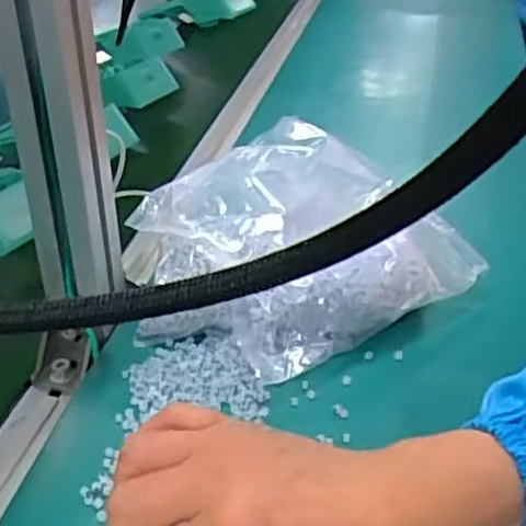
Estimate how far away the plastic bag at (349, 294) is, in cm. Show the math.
Edge pixels: (127, 221), (486, 269)
Actual size ≈ 25.9 cm
Size in pixels = √((486 - 127)² + (269 - 221)²) = 362 px
Focal length ≈ 750 px
Distance from the camera = focal length × actual size / size in pixels = 750 × 25.9 / 362 = 53.7 cm
